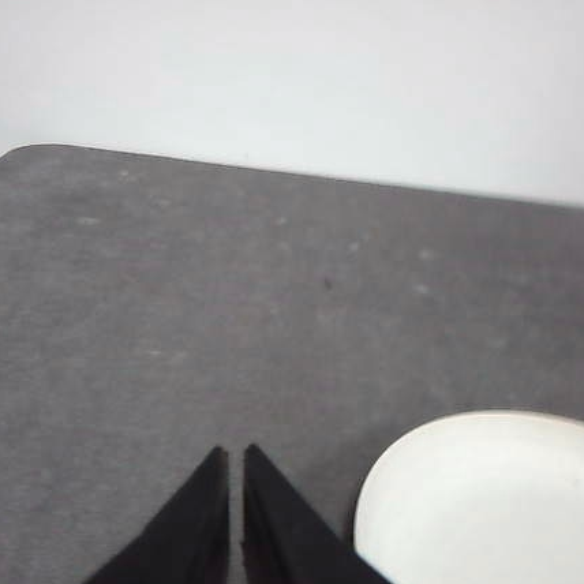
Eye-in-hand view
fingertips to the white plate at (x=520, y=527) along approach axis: 0.134 meters
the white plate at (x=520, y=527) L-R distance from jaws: Right 0.132 meters
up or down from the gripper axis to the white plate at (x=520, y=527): Down
